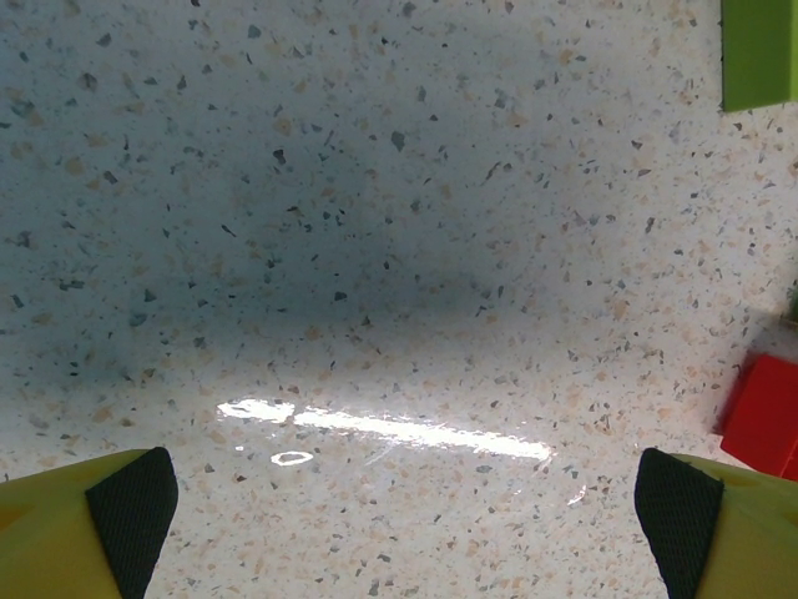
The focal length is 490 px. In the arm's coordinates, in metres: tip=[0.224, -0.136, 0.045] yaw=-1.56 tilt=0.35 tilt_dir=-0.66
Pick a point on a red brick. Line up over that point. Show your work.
Red brick: pixel (763, 418)
Spot straight below the gripper: (375, 403)
Error right in the image ≈ 0.111 m
Error up in the image ≈ -0.008 m
Image right, in the arm's axes = (cos(yaw), sin(yaw)) = (cos(-1.56), sin(-1.56)) = (0.011, -1.000)
Image up, in the arm's axes = (-sin(yaw), cos(yaw)) = (1.000, 0.011)
Move = error right × image right + error up × image up = 0.111 × (0.011, -1.000) + (-0.008) × (1.000, 0.011) = (-0.007, -0.111) m
New position = tip + move = (0.224, -0.136) + (-0.007, -0.111) = (0.217, -0.247) m
Length of the move = √((-0.007)² + (-0.111)²) = 0.111 m
Lined up to begin with (within 0.02 m)? 0.111 ≥ 0.02, so no
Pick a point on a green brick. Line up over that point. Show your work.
Green brick: pixel (758, 53)
Spot straight below the gripper: (375, 403)
Error right in the image ≈ 0.092 m
Error up in the image ≈ 0.088 m
Image right, in the arm's axes = (cos(yaw), sin(yaw)) = (cos(-1.56), sin(-1.56)) = (0.011, -1.000)
Image up, in the arm's axes = (-sin(yaw), cos(yaw)) = (1.000, 0.011)
Move = error right × image right + error up × image up = 0.092 × (0.011, -1.000) + 0.088 × (1.000, 0.011) = (0.089, -0.091) m
New position = tip + move = (0.224, -0.136) + (0.089, -0.091) = (0.313, -0.227) m
Length of the move = √(0.089² + (-0.091)²) = 0.127 m
Lined up to begin with (within 0.02 m)? 0.127 ≥ 0.02, so no
